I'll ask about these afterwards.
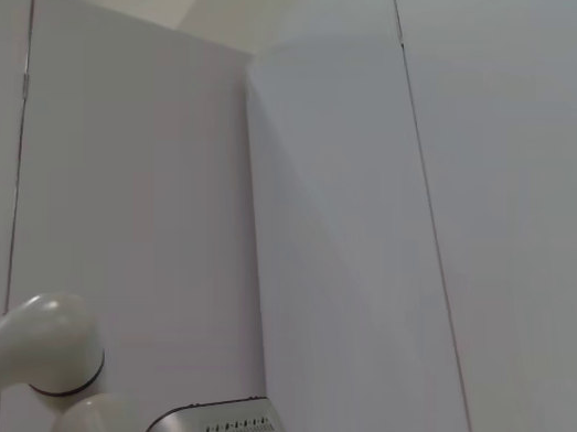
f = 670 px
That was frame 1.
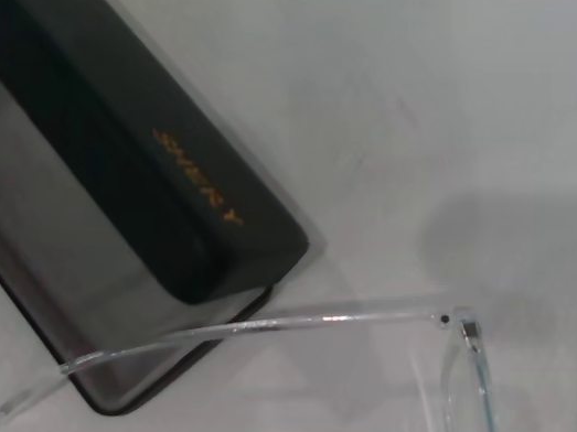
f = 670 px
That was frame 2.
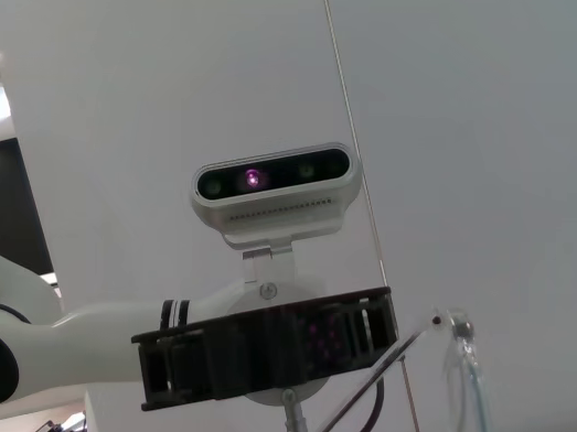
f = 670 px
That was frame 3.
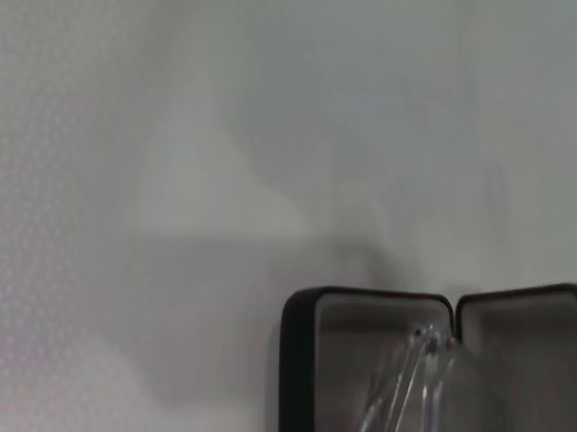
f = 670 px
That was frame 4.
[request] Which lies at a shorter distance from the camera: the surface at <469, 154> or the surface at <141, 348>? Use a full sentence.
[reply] Of the surface at <469, 154> and the surface at <141, 348>, the camera is closer to the surface at <141, 348>.
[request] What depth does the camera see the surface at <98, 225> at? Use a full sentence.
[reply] The surface at <98, 225> lies at roughly 7.4 inches from the camera.
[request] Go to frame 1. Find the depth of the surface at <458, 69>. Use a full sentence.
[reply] The surface at <458, 69> is at a depth of 27.3 inches.
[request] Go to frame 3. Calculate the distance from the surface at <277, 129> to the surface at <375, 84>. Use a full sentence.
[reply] From the surface at <277, 129> to the surface at <375, 84> it is 4.7 inches.
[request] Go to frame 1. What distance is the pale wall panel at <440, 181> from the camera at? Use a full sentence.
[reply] The depth of the pale wall panel at <440, 181> is 27.6 inches.
